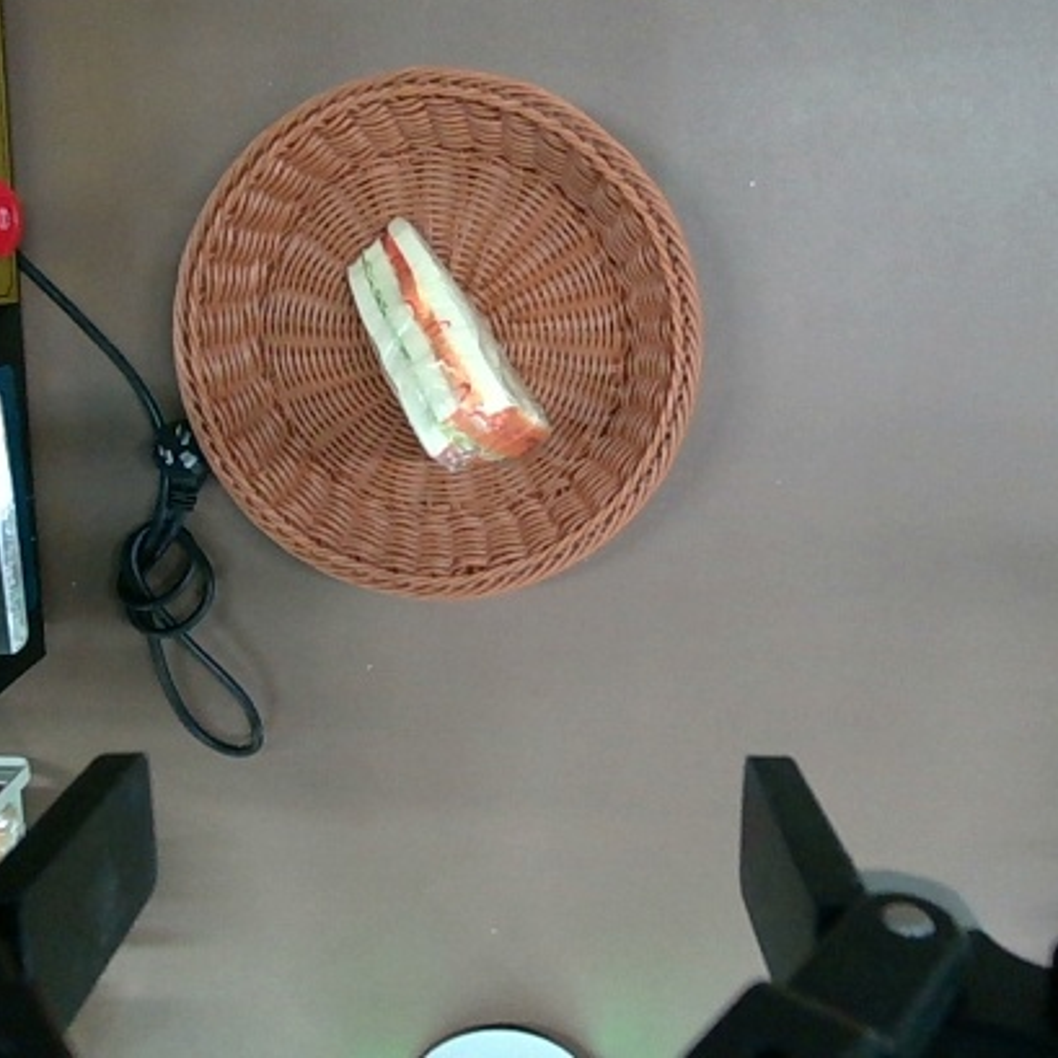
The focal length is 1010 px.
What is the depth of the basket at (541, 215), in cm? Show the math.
Physical size ≈ 29.0 cm
Edges: (437, 71), (437, 596)
Apparent size = 596 − 71 = 525 px
Distance = focal length × physical size / apparent size = 1010 × 29.0 / 525 = 55.8 cm
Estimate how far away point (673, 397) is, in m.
0.557
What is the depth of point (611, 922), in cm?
69.3
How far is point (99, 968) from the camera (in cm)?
13.1
